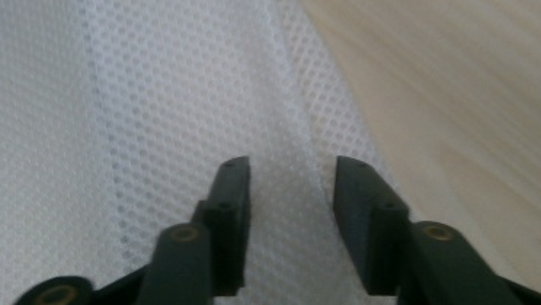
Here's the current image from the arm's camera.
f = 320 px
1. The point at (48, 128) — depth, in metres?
approximately 0.110 m
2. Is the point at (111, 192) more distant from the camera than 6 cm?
yes
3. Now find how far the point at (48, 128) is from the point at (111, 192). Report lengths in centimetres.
approximately 3.4 cm
